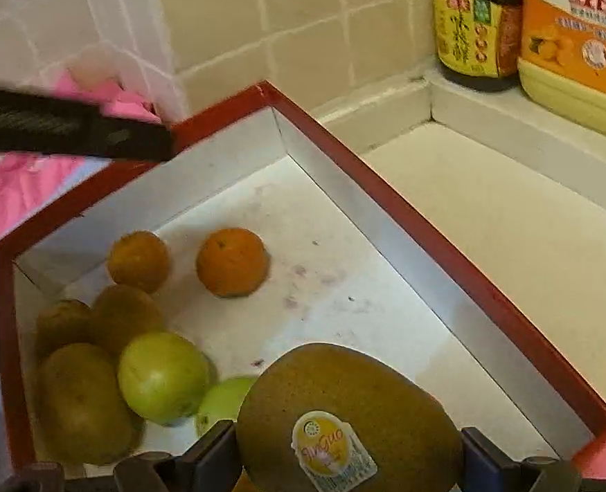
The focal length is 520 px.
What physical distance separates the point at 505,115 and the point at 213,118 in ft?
0.829

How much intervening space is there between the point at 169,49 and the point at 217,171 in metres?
0.096

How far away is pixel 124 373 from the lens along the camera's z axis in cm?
24.7

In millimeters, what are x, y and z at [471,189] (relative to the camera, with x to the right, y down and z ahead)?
(141, -49, 418)

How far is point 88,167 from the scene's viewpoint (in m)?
0.437

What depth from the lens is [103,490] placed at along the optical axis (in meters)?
0.082

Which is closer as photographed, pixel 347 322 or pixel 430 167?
pixel 347 322

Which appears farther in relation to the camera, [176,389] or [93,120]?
[176,389]

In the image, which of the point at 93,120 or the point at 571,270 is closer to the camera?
the point at 93,120

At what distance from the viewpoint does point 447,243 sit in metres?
0.213

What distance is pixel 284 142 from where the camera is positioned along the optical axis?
377 millimetres

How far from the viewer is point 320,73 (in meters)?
0.419

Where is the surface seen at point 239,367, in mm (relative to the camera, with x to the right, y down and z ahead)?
(-35, 66, 276)

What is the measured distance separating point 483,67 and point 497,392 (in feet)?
1.037

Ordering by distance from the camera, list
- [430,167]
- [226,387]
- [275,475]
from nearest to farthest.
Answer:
1. [275,475]
2. [226,387]
3. [430,167]

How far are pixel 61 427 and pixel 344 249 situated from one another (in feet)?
0.626

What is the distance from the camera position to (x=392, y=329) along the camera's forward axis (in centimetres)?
26.8

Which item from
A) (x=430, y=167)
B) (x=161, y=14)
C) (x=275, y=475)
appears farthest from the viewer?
(x=430, y=167)

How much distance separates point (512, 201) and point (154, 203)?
0.920 feet

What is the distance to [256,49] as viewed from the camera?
37.5 centimetres

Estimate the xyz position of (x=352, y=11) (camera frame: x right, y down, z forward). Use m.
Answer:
(0.037, -0.199, 0.402)

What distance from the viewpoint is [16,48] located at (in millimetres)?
423

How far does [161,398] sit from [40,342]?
0.100m
